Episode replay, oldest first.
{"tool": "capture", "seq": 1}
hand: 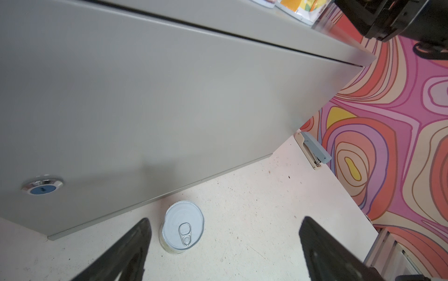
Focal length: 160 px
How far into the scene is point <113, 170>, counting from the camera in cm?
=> I'd say 18.3 centimetres.
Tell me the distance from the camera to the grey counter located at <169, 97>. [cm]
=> I'd say 13.7 centimetres.
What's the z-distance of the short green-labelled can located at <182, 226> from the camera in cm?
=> The short green-labelled can located at <182, 226> sits about 27.5 centimetres away.
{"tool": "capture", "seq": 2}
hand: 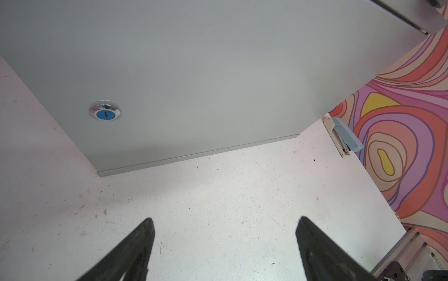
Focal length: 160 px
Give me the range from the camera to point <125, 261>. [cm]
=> Roughly 6.8 centimetres.
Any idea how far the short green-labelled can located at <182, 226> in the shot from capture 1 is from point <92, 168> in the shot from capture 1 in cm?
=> I'd say 17.3 centimetres.
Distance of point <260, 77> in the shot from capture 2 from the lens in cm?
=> 20.6 centimetres from the camera.
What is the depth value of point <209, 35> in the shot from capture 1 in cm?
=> Point <209, 35> in the shot from capture 1 sits about 10.9 centimetres away.
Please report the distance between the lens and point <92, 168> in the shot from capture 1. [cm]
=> Point <92, 168> in the shot from capture 1 sits about 16.3 centimetres away.
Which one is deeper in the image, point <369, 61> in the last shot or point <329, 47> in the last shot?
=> Point <369, 61> in the last shot sits farther back.
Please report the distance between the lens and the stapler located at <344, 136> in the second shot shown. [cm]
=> About 56.9 centimetres.
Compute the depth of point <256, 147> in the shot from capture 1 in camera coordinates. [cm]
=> Around 39.1 centimetres.
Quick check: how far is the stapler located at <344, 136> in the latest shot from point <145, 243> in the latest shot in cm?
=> Roughly 68.2 centimetres.
